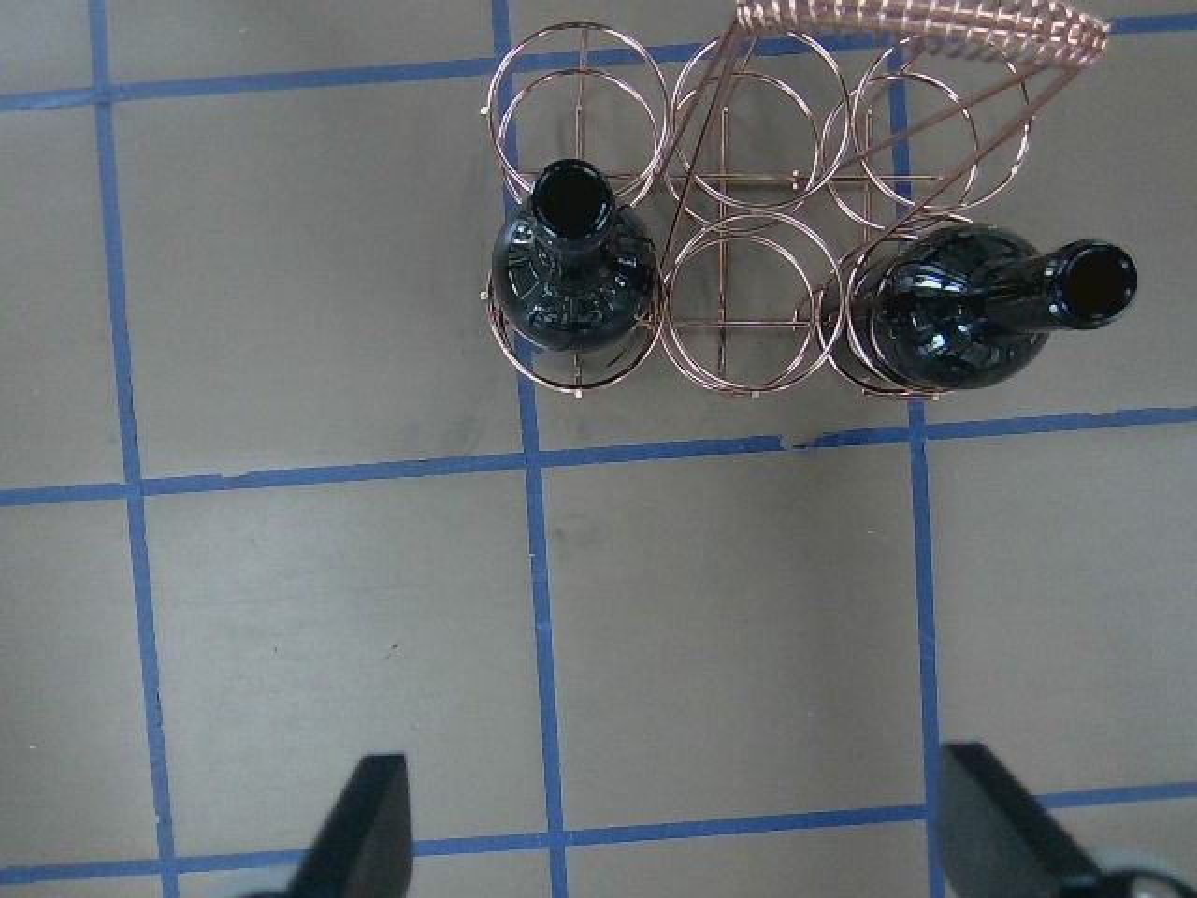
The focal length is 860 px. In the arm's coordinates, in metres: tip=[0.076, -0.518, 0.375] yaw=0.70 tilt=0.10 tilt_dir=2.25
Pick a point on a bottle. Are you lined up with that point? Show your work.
Bottle: pixel (575, 257)
Where the gripper would land: (623, 549)
Error right in the picture ≈ -0.020 m
Error up in the picture ≈ 0.127 m
Picture right, in the arm's axes = (cos(yaw), sin(yaw)) = (cos(0.70), sin(0.70)) = (0.765, 0.644)
Picture up, in the arm's axes = (-sin(yaw), cos(yaw)) = (-0.644, 0.765)
Move = error right × picture right + error up × picture up = -0.020 × (0.765, 0.644) + 0.127 × (-0.644, 0.765) = (-0.097, 0.084) m
Goal = tip + move = (0.076, -0.518) + (-0.097, 0.084) = (-0.021, -0.434) m
Length of the move = √((-0.097)² + 0.084²) = 0.128 m
Lined up (within 0.02 m)? 0.128 ≥ 0.02, so no
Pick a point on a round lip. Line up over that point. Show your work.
Round lip: pixel (580, 169)
Where the gripper would land: (623, 549)
Error right in the picture ≈ -0.017 m
Error up in the picture ≈ 0.149 m
Picture right, in the arm's axes = (cos(yaw), sin(yaw)) = (cos(0.70), sin(0.70)) = (0.765, 0.644)
Picture up, in the arm's axes = (-sin(yaw), cos(yaw)) = (-0.644, 0.765)
Move = error right × picture right + error up × picture up = -0.017 × (0.765, 0.644) + 0.149 × (-0.644, 0.765) = (-0.109, 0.103) m
Goal = tip + move = (0.076, -0.518) + (-0.109, 0.103) = (-0.033, -0.415) m
Length of the move = √((-0.109)² + 0.103²) = 0.150 m
Lined up before the move (within 0.02 m)? 0.150 ≥ 0.02, so no
